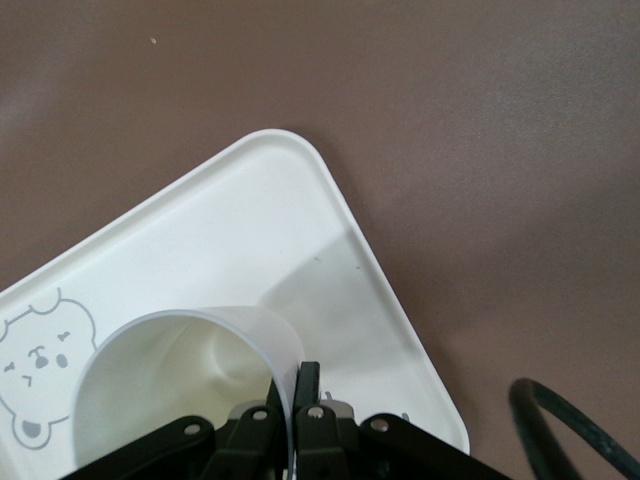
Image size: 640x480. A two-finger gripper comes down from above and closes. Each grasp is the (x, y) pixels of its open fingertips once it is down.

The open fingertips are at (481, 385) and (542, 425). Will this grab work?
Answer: No

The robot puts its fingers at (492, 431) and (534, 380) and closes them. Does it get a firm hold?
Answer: No

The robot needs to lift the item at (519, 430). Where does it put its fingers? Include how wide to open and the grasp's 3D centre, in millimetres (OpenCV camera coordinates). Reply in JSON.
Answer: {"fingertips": [[489, 417], [540, 409]], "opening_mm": 26, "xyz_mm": [103, 92, 205]}

